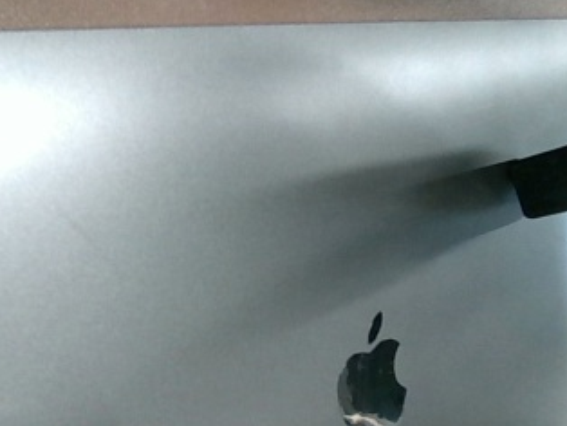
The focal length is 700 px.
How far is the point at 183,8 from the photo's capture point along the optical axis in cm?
18.2

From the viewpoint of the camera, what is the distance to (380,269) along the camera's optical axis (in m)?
0.229

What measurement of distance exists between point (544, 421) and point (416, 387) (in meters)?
0.090

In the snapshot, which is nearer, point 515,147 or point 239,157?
point 239,157

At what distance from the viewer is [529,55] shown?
28.3cm

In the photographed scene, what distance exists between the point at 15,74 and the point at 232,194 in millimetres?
65

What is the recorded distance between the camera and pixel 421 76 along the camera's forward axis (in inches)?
9.43

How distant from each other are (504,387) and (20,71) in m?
0.218

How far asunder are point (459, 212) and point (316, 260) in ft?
0.235

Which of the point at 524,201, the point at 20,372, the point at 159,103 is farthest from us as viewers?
the point at 524,201

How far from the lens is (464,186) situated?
0.846 ft

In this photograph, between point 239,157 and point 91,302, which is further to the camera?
point 239,157

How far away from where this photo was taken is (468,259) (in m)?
0.262

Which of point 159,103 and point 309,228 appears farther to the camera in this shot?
point 309,228

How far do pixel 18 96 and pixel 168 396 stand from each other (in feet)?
0.268

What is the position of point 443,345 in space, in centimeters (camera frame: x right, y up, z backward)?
(5.5, -4.7, -25.2)

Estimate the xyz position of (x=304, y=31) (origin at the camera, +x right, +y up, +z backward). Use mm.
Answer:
(5, 51, -203)

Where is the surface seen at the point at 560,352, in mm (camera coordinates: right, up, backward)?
(115, -59, -309)

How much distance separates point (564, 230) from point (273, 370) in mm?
165

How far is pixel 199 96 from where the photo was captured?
178 mm

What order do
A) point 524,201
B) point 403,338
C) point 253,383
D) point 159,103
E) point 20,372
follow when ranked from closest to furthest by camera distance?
point 20,372
point 159,103
point 253,383
point 403,338
point 524,201

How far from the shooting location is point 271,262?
197mm

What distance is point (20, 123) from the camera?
146 millimetres
